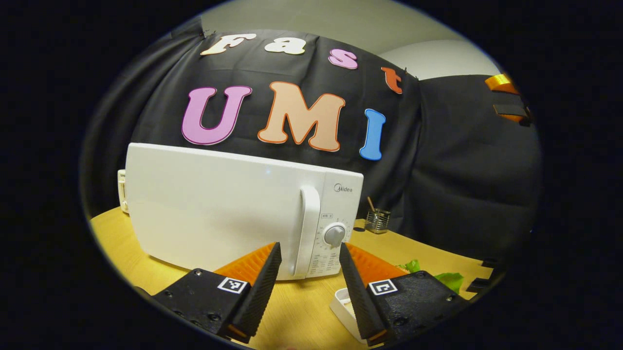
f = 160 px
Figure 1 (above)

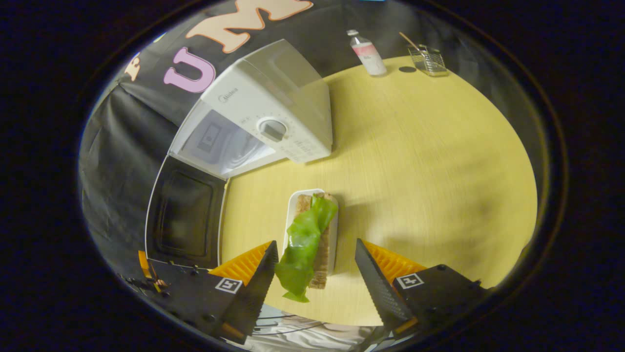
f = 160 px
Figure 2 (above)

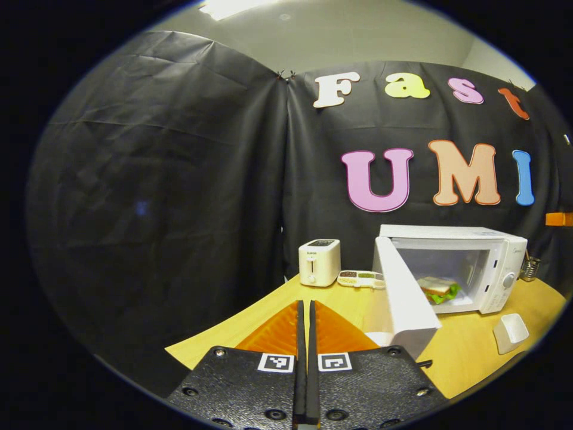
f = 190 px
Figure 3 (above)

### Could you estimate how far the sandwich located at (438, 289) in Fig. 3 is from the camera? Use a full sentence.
The sandwich located at (438, 289) in Fig. 3 sits 32.5 centimetres from the camera.

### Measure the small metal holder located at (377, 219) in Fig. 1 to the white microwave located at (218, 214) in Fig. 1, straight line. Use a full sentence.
The distance from the small metal holder located at (377, 219) in Fig. 1 to the white microwave located at (218, 214) in Fig. 1 is 55.7 centimetres.

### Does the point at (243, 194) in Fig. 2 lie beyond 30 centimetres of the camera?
Yes

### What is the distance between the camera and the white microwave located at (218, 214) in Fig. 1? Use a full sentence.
The range from the camera to the white microwave located at (218, 214) in Fig. 1 is 17.9 centimetres.

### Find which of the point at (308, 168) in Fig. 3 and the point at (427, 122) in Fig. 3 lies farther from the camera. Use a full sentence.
As for the point at (308, 168) in Fig. 3 and the point at (427, 122) in Fig. 3, the farther away is the point at (308, 168) in Fig. 3.

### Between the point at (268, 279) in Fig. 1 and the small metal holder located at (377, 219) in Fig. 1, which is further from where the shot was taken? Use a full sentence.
Comparing the point at (268, 279) in Fig. 1 and the small metal holder located at (377, 219) in Fig. 1, the more distant object is the small metal holder located at (377, 219) in Fig. 1.

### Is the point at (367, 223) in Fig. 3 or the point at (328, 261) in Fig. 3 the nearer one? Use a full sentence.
Weighing the point at (367, 223) in Fig. 3 against the point at (328, 261) in Fig. 3 for camera distance, the nearer is the point at (328, 261) in Fig. 3.

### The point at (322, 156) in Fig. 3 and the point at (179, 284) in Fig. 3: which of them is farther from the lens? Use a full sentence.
Measured from the camera, the farther of the point at (322, 156) in Fig. 3 and the point at (179, 284) in Fig. 3 is the point at (322, 156) in Fig. 3.

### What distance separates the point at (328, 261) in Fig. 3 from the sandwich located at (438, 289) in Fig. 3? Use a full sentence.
The actual distance between the point at (328, 261) in Fig. 3 and the sandwich located at (438, 289) in Fig. 3 is close to 38.7 centimetres.

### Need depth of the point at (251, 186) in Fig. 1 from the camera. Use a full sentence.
The distance from the camera to the point at (251, 186) in Fig. 1 is 19.1 centimetres.

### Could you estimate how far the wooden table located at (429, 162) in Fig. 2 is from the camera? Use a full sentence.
Seen from the camera, the wooden table located at (429, 162) in Fig. 2 lies at a depth of 19.1 centimetres.

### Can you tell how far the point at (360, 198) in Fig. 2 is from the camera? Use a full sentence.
The camera is separated from the point at (360, 198) in Fig. 2 by 23.8 centimetres.

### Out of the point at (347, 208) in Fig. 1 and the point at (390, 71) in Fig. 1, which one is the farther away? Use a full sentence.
When the point at (347, 208) in Fig. 1 and the point at (390, 71) in Fig. 1 are compared by camera distance, the farther is the point at (390, 71) in Fig. 1.

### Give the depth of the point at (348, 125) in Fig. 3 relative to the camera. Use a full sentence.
Relative to the camera, the point at (348, 125) in Fig. 3 sits at a depth of 77.9 centimetres.

